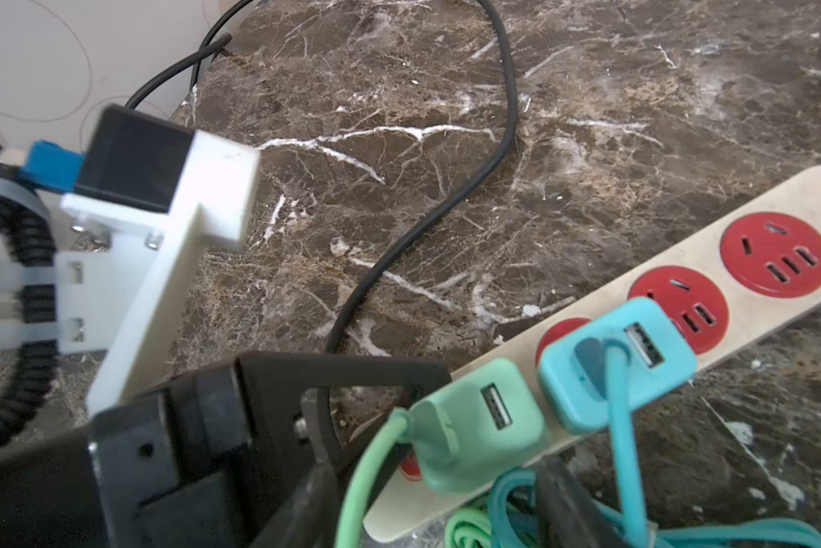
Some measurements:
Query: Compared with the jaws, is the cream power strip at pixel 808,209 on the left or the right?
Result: right
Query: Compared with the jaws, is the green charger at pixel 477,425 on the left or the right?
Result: right
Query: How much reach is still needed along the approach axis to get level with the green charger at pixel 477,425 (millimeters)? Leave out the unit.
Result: 35
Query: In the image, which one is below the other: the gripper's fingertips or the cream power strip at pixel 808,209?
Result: The gripper's fingertips
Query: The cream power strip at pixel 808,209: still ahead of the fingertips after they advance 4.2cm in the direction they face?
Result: Yes
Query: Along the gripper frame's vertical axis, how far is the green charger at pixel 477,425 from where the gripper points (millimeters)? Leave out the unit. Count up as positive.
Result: -21
